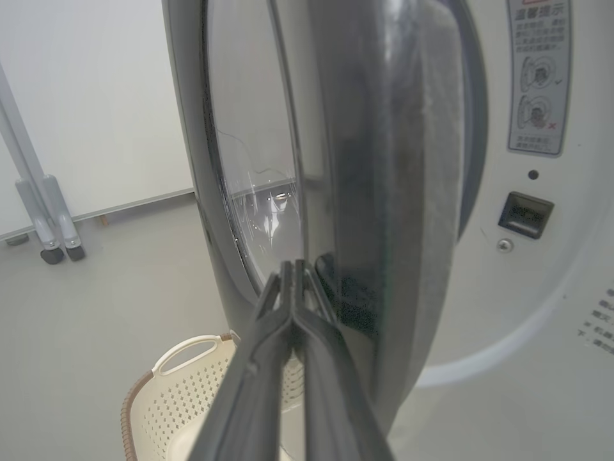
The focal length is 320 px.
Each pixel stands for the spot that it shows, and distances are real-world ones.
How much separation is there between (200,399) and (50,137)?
912 mm

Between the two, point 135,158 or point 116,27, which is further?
point 135,158

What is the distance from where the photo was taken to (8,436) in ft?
1.565

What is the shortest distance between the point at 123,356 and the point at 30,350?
7.65 inches

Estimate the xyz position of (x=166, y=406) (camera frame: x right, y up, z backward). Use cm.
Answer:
(-23.1, -29.0, -50.7)

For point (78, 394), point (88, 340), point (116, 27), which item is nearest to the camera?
point (78, 394)

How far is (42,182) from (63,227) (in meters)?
0.160

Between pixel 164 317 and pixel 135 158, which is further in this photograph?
pixel 135 158

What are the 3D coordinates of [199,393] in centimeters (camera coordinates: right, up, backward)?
(-17.9, -27.2, -52.0)

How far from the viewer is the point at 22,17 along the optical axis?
29.92 inches

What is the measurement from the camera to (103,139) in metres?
1.060

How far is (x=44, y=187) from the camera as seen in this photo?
3.178ft

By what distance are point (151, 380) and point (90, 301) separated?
0.410 meters

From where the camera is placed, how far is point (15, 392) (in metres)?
0.540

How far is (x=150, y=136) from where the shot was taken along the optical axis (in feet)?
3.763

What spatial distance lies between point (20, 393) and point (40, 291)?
1.057 ft

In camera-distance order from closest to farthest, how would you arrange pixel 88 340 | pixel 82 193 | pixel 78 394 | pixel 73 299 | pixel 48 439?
pixel 48 439 → pixel 78 394 → pixel 88 340 → pixel 73 299 → pixel 82 193

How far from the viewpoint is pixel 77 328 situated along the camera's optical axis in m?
0.680

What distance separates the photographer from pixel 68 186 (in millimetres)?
1042

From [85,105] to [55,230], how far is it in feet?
1.438

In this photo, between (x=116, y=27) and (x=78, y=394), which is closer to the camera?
(x=78, y=394)

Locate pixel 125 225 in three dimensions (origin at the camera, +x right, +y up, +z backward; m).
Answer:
(-0.655, 0.018, -1.111)

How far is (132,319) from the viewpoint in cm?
72.1
